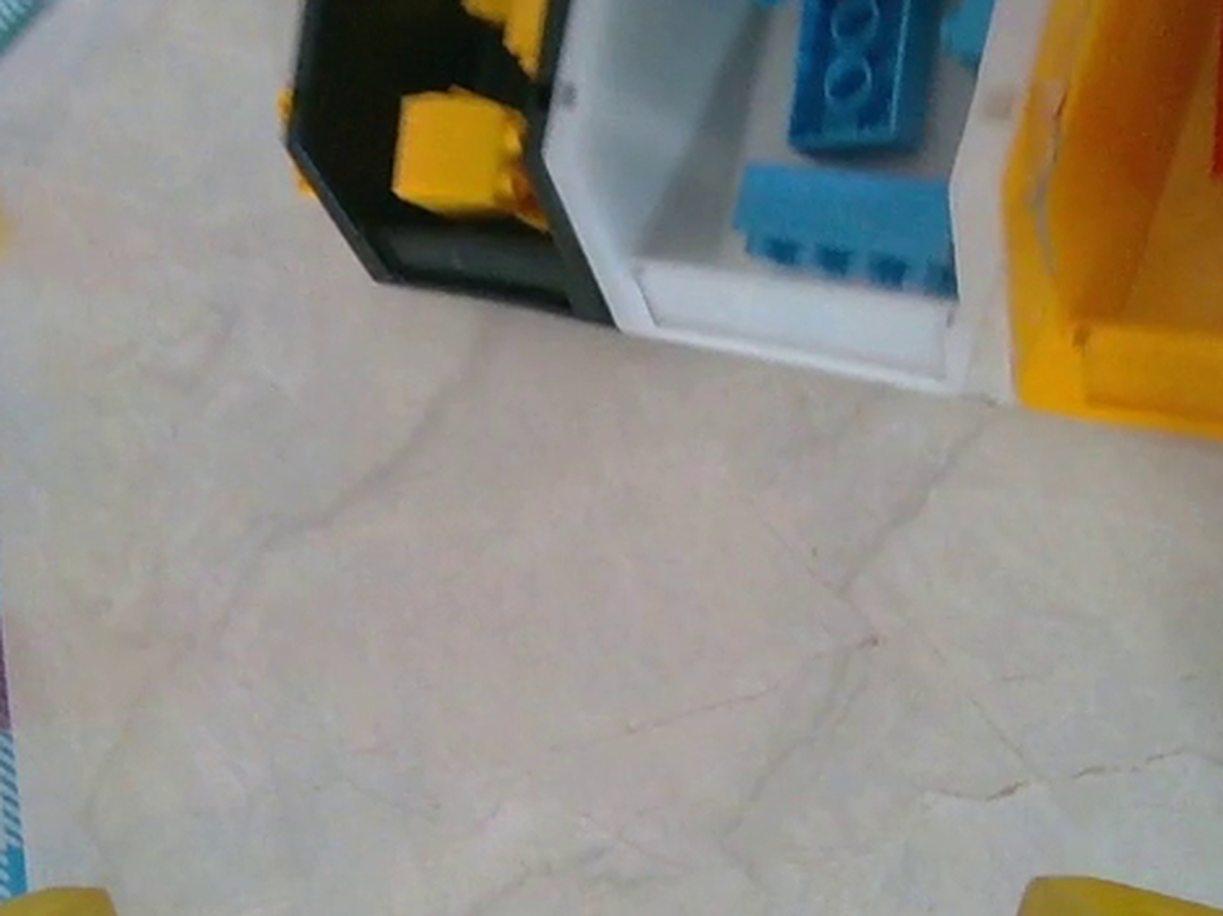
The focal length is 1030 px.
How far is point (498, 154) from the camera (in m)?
0.33
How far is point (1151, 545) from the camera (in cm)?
25.2
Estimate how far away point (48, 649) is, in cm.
65.9
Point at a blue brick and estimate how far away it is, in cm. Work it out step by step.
Pixel: (867, 27)
Edge pixels: (799, 38), (936, 57)
Size in pixels = √((936 − 799)² + (57 − 38)²) = 138 px
Actual size ≈ 3.8 cm
Depth = focal length × actual size ÷ size in pixels = 1030 × 3.8 ÷ 138 = 28.4 cm
